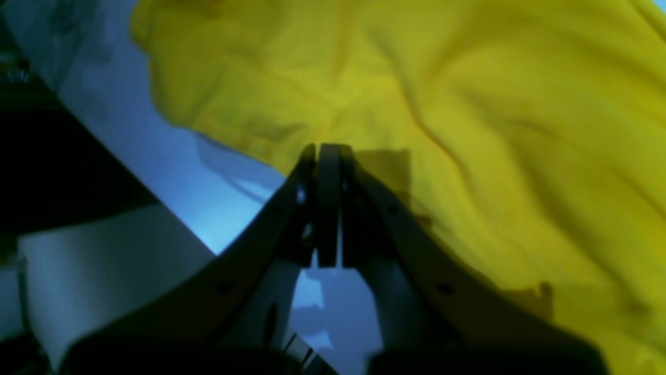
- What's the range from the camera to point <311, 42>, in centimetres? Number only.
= 17.6
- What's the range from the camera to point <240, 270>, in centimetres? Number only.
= 6.1
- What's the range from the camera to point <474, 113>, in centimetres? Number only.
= 14.9
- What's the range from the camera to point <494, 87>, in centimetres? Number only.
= 14.3
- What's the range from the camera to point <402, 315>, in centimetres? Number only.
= 6.8
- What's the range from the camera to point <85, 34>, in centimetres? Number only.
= 28.1
